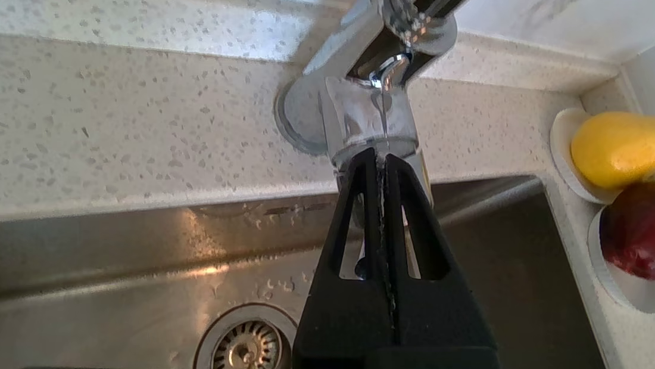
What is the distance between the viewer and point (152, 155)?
20.8 cm

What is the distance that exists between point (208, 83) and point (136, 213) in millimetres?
87

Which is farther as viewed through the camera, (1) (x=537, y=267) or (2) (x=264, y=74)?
(1) (x=537, y=267)

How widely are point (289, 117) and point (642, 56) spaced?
0.421 m

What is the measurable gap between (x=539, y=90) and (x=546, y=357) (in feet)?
0.943

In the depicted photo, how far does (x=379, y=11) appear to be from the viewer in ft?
0.621

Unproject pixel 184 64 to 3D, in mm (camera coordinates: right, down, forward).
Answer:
(-86, -72, 234)

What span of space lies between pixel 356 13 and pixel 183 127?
11.5cm

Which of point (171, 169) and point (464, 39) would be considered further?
point (464, 39)

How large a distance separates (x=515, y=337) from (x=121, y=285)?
0.416m

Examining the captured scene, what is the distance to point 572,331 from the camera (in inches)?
14.82

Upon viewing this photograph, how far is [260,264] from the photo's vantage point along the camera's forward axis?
1.427ft

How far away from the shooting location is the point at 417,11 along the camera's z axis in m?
0.180

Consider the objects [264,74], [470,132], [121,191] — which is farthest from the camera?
[470,132]

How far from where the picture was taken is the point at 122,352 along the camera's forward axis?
1.164 ft

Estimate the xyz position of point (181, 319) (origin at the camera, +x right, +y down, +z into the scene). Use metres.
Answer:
(-0.143, 0.133, 0.385)

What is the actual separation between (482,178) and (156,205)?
0.264 meters

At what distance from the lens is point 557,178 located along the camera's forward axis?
1.265ft

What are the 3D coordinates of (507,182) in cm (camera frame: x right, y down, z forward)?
(18.1, -0.2, 38.4)

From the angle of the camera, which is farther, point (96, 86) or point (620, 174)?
point (620, 174)

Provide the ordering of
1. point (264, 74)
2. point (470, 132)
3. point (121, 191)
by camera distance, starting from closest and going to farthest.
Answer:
point (121, 191)
point (264, 74)
point (470, 132)

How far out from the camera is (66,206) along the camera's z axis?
0.183m

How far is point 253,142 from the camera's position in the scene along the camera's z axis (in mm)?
239
